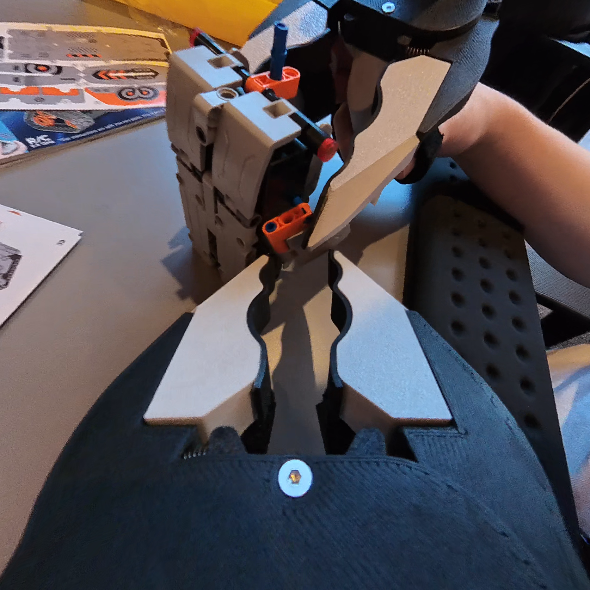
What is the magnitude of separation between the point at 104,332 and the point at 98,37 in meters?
0.31

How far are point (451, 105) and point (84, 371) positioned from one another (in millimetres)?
215

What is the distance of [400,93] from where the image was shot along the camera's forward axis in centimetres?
11.7

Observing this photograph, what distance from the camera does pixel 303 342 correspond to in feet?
0.59

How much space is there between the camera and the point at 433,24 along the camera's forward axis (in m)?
0.12

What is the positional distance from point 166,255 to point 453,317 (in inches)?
7.64

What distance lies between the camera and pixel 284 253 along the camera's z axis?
12.7 centimetres

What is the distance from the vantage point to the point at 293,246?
0.411 feet

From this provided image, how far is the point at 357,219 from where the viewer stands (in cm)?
23.6

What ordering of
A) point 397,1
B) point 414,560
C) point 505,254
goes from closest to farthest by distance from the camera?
point 414,560, point 397,1, point 505,254

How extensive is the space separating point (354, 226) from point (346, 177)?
0.12m

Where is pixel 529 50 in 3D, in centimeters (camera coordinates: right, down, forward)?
(66.0, -69.0, 73.8)

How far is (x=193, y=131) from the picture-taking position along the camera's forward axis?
0.11 m

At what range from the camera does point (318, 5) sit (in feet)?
0.44

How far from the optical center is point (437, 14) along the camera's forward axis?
0.391 ft

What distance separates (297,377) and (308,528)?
0.411ft

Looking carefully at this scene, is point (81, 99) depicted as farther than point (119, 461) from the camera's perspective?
Yes

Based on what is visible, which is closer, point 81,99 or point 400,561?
point 400,561

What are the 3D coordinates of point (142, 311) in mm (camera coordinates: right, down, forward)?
(-89, 9, 171)

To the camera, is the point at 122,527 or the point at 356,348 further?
the point at 356,348

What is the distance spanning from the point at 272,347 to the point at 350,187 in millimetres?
105

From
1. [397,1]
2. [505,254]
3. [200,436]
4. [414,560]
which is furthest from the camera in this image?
[505,254]

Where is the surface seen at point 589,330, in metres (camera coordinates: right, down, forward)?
(0.441, 0.052, 0.414)
